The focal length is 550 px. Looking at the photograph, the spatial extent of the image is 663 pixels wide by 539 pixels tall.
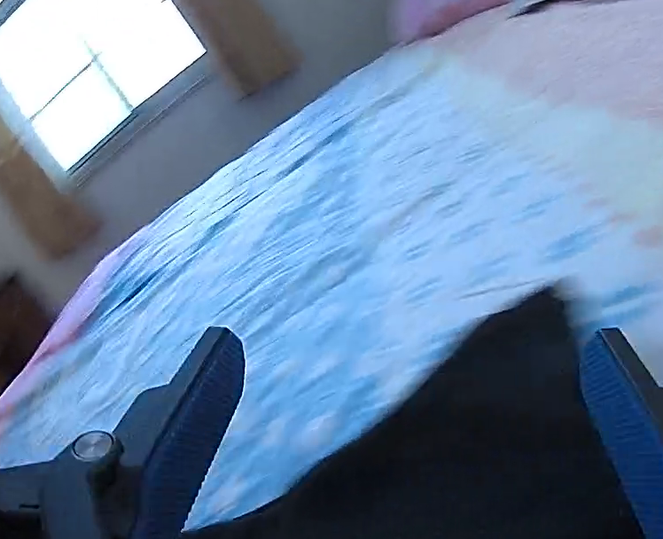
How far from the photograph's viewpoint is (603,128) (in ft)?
1.136

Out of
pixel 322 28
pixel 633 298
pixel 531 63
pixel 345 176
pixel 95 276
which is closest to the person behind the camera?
pixel 633 298

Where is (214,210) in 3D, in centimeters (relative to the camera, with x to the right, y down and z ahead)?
(-25.9, -12.4, 117.4)

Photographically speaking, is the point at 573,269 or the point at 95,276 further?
the point at 95,276

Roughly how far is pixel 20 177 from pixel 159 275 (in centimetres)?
185.0

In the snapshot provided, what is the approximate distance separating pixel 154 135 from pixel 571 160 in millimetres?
2367

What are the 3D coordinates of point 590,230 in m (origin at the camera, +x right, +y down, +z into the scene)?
(0.134, -0.018, 0.259)

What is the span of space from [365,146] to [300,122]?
26.38 inches

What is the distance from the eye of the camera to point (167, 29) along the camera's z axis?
230.5 cm

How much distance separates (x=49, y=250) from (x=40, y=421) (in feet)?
6.466

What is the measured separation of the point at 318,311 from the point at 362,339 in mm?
108

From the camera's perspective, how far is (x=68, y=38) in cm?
229.5

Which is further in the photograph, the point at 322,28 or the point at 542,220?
the point at 322,28

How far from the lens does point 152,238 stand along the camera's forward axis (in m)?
1.427

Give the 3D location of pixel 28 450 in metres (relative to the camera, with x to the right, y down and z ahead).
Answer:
(-0.464, 0.287, 0.705)

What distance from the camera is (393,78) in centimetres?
106.7

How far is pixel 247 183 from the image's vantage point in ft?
3.903

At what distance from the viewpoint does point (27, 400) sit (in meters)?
0.886

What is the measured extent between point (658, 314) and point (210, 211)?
1.097m

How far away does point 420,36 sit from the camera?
4.177ft

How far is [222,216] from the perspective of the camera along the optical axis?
1.076m

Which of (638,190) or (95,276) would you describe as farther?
(95,276)

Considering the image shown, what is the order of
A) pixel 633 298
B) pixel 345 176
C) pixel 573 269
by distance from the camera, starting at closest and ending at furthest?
pixel 633 298 → pixel 573 269 → pixel 345 176
